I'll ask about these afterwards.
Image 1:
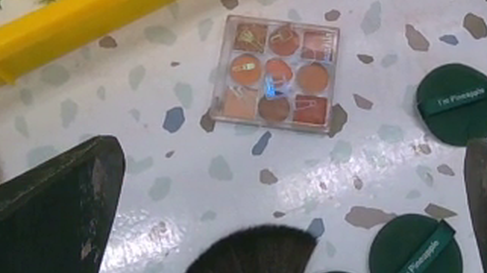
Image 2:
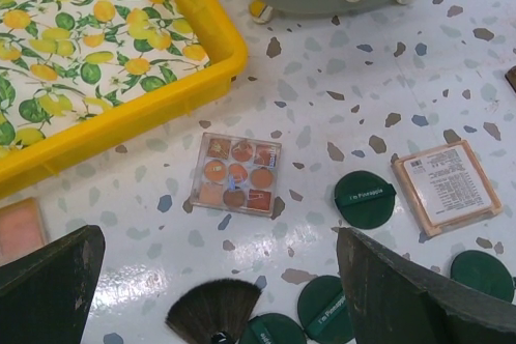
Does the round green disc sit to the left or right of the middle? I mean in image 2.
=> right
